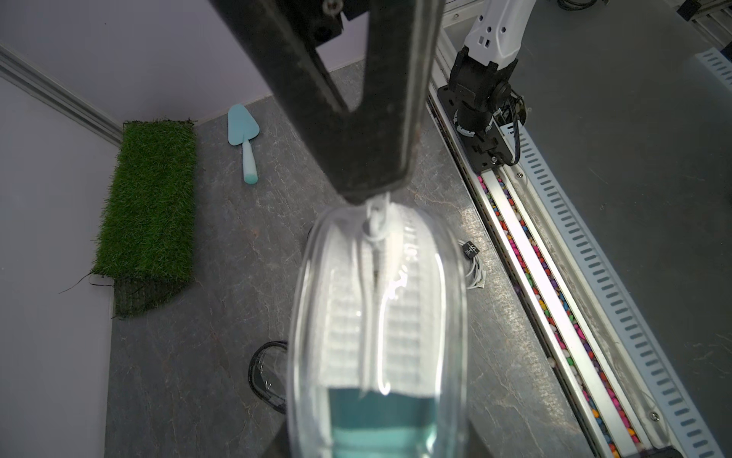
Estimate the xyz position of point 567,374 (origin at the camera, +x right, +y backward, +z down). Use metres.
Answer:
(0.275, -0.355, 0.193)

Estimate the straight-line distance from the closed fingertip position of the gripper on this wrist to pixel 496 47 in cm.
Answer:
37.9

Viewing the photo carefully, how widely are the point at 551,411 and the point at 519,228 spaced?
24.4 centimetres

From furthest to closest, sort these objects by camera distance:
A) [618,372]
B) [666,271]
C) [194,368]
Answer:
[194,368]
[666,271]
[618,372]

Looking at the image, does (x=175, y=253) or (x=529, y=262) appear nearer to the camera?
(x=529, y=262)

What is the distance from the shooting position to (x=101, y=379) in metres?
0.452

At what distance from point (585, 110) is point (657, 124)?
11.0cm

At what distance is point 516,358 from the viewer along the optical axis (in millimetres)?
368

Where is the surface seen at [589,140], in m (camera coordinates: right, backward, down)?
(0.388, -0.452, -0.141)

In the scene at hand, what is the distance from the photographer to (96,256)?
0.486 m

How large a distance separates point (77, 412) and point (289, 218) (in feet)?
1.448

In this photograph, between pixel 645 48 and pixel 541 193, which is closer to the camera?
pixel 541 193

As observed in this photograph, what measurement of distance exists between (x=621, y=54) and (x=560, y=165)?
10.47 inches

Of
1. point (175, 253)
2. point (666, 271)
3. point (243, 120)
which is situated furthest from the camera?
point (243, 120)

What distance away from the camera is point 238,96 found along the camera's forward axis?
0.614 m

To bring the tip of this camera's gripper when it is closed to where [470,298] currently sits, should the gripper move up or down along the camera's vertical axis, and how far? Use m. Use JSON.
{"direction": "down", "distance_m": 0.055}

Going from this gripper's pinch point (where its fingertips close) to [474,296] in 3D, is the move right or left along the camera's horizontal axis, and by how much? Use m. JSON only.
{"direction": "right", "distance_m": 0.164}

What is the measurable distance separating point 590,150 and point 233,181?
2.229ft

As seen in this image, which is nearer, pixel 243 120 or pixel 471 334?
pixel 471 334

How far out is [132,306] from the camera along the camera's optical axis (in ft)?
1.554

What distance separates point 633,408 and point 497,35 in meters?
0.477

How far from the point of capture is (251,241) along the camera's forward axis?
0.495 metres

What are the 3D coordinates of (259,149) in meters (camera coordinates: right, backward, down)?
(-0.240, -0.562, -0.157)

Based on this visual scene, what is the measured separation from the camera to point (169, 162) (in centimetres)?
54.2

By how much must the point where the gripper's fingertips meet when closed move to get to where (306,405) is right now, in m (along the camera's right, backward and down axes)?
(-0.015, 0.035, -0.011)

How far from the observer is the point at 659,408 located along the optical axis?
32.8 centimetres

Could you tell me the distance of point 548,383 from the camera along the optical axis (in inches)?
13.92
